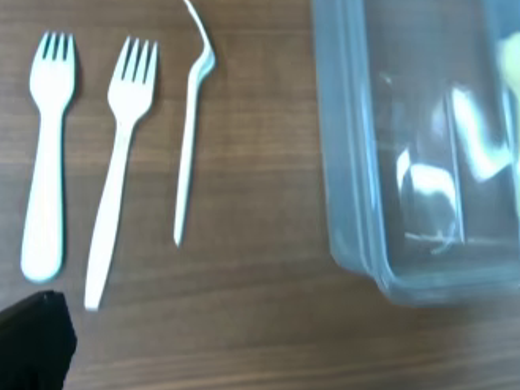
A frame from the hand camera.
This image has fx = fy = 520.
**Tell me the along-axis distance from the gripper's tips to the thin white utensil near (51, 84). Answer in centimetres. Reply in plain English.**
The forward distance from the fingertips along the gripper's pointing direction to the thin white utensil near (51, 84) is 23.5 cm.

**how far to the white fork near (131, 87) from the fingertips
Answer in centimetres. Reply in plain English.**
The distance from the fingertips to the white fork near (131, 87) is 27.8 cm.

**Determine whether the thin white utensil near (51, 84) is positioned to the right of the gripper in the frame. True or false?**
False

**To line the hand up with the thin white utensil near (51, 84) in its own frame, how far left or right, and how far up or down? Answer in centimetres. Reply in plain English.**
In gripper coordinates, pointing the fingers straight at the thin white utensil near (51, 84) calls for a shift of 16.9 cm to the left and 4.1 cm down.

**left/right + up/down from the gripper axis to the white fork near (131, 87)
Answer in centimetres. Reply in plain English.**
The sideways and vertical offset from the gripper's axis to the white fork near (131, 87) is 12.2 cm to the left and 4.8 cm down.

